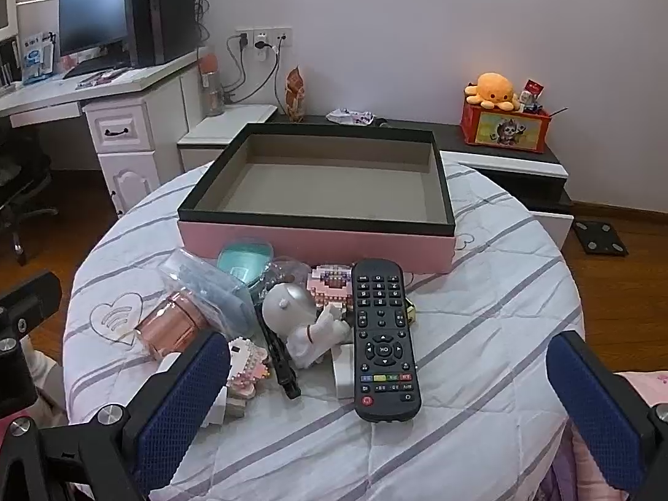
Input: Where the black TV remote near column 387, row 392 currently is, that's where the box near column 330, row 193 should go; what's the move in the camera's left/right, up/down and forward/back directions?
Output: right by 73 mm, down by 156 mm, back by 244 mm
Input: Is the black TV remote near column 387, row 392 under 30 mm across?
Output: no
